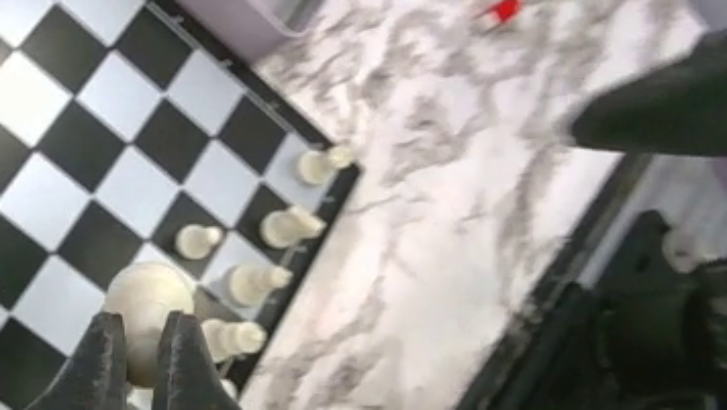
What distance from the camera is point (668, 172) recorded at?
658 millimetres

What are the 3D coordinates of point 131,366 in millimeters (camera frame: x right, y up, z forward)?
(-30, -21, 111)

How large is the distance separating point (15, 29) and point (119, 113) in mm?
58

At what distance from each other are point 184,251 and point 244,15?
0.377ft

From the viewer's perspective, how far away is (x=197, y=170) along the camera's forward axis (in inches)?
16.01

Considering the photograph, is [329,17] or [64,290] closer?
[64,290]

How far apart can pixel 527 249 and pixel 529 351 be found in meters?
0.061

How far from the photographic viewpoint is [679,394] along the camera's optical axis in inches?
21.35

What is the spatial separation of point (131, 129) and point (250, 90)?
0.070 meters

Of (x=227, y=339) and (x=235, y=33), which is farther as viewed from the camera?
(x=235, y=33)

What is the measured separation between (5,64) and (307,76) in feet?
0.564

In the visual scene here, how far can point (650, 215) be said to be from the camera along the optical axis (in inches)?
24.73

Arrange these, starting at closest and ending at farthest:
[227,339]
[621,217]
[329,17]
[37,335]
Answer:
[37,335], [227,339], [329,17], [621,217]

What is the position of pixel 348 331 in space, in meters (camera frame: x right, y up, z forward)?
(-0.010, -0.065, 0.464)

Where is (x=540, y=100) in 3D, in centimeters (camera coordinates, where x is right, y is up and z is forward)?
(10.8, 6.6, 59.2)

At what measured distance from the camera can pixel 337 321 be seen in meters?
0.461

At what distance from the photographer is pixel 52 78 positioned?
0.369 metres

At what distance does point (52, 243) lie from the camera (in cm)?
35.5

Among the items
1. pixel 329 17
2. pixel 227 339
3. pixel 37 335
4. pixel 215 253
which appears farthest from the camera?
pixel 329 17

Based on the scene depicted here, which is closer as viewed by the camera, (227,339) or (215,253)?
(227,339)

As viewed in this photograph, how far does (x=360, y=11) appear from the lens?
513 millimetres

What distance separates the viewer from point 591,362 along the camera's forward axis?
55.8cm

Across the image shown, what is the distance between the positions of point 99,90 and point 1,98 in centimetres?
4.6
